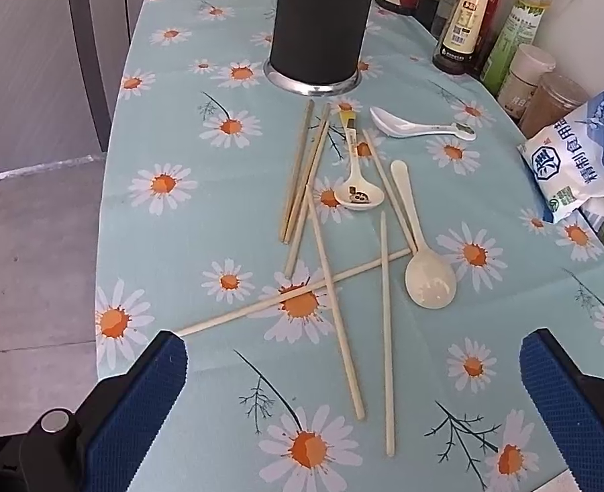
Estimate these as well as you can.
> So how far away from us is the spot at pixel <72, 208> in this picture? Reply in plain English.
Estimated at 1.420 m.
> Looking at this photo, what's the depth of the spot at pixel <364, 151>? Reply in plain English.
I'd estimate 0.401 m.
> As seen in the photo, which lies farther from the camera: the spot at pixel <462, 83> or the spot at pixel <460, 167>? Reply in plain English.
I think the spot at pixel <462, 83>.
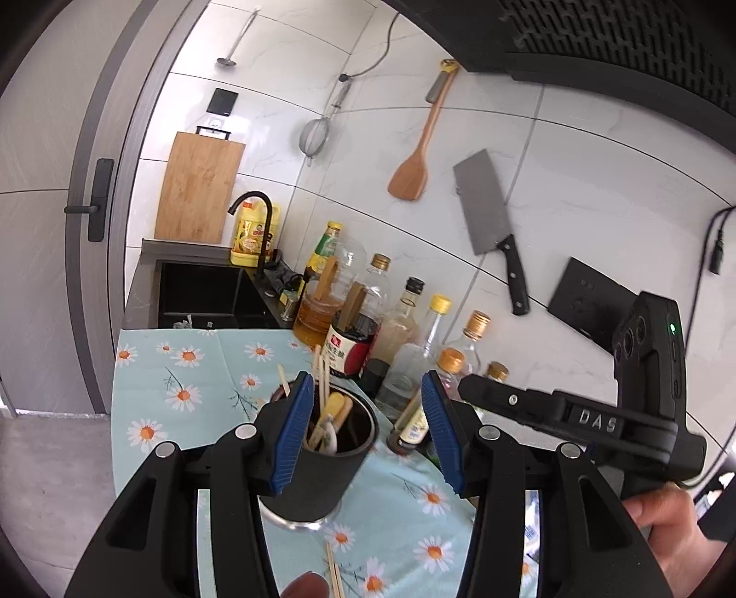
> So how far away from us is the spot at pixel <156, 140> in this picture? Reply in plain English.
Estimated at 0.591 m.
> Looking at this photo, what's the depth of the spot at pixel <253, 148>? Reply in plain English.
I'd estimate 0.813 m.
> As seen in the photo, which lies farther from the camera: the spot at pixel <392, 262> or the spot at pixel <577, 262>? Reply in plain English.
I think the spot at pixel <392, 262>.
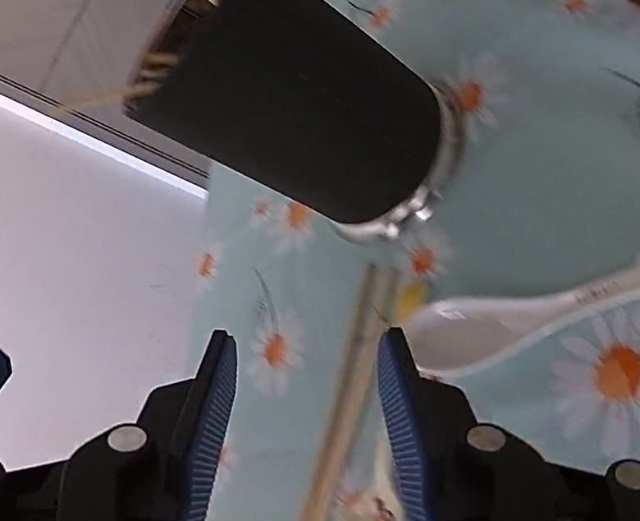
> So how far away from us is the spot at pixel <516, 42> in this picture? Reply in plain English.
Estimated at 0.269 m.
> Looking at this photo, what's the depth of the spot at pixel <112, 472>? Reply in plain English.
I'd estimate 0.071 m.
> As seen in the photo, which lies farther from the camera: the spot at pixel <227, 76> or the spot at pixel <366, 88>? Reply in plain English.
I think the spot at pixel <366, 88>.
